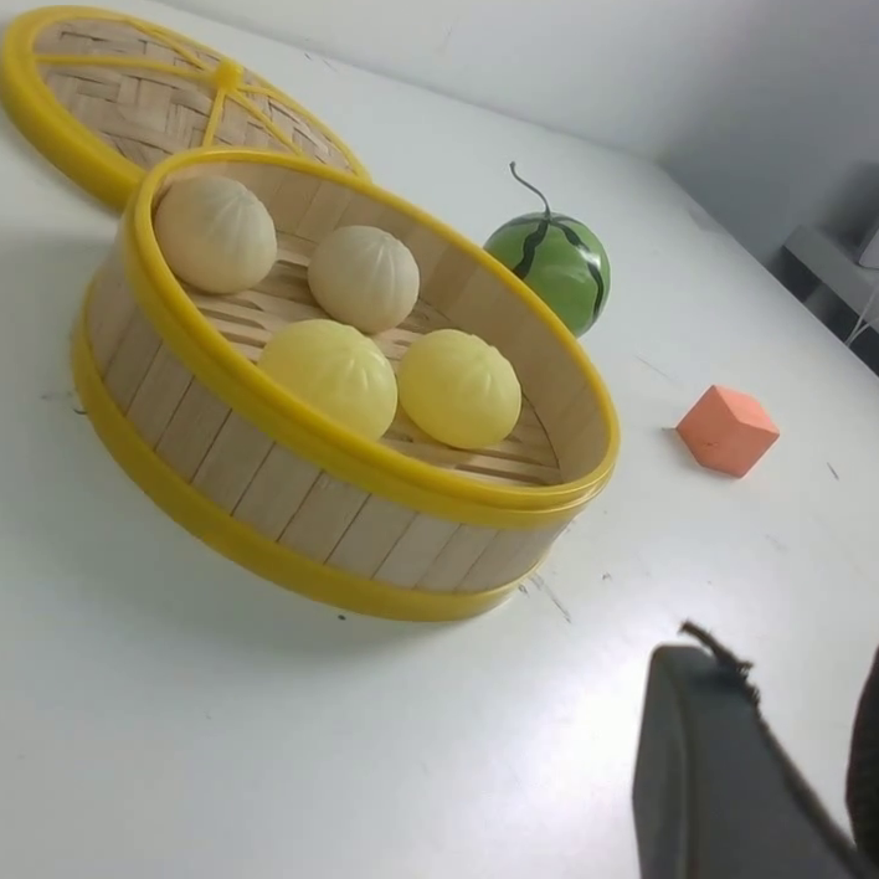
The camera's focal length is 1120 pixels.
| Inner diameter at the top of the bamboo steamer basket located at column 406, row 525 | 20 cm |
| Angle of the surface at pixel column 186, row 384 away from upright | 2° |
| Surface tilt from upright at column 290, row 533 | 0° |
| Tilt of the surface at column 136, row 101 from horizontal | 15° |
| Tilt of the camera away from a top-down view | 61° |
